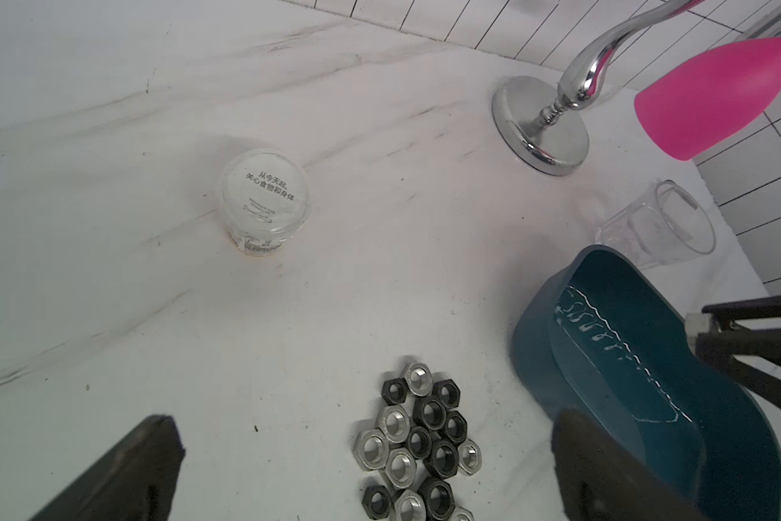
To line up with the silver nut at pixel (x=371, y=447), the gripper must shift right.
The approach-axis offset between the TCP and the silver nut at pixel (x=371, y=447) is 0.123 meters.
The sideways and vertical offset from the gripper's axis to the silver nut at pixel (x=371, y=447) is 0.013 meters right and 0.196 meters down.
